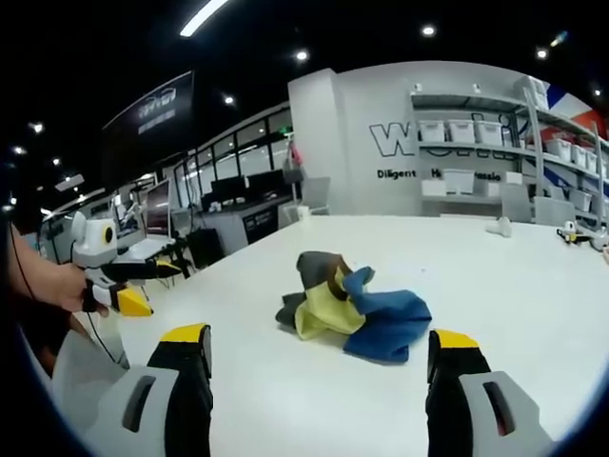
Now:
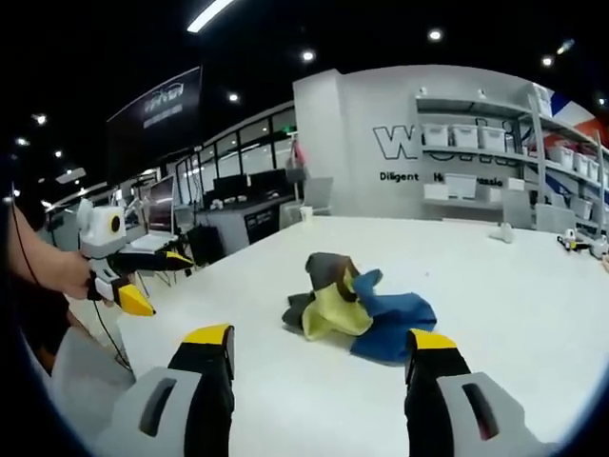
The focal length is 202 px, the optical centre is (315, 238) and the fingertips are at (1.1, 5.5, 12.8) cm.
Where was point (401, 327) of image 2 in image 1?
[394, 325]
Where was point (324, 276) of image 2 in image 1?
[315, 275]
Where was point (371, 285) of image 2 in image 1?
[361, 283]
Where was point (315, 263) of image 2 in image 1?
[305, 262]
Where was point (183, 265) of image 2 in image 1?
[172, 272]
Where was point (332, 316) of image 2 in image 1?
[324, 315]
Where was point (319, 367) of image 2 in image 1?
[311, 366]
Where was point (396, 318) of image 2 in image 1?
[389, 316]
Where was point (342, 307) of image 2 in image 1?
[334, 305]
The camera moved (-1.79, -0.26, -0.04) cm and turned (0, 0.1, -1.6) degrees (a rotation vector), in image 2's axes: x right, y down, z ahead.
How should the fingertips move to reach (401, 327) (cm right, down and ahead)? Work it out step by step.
Same point in image 1: (394, 325)
Lens distortion: too large to triangulate
Estimated depth ≈ 28.1 cm
Right of the camera ≈ 13.6 cm
Down from the camera ≈ 14.2 cm
From the fingertips = (right, down, depth) - fingertips = (13.6, 14.2, 28.1) - (1.1, 5.5, 12.8) = (12.5, 8.7, 15.3) cm
Is that point where the fingertips would close? no
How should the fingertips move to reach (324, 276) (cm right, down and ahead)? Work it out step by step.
Same point in image 1: (315, 275)
Lens distortion: too large to triangulate
Estimated depth ≈ 32.1 cm
Right of the camera ≈ 1.5 cm
Down from the camera ≈ 6.2 cm
From the fingertips = (right, down, depth) - fingertips = (1.5, 6.2, 32.1) - (1.1, 5.5, 12.8) = (0.4, 0.7, 19.3) cm
Is that point where the fingertips would close? no
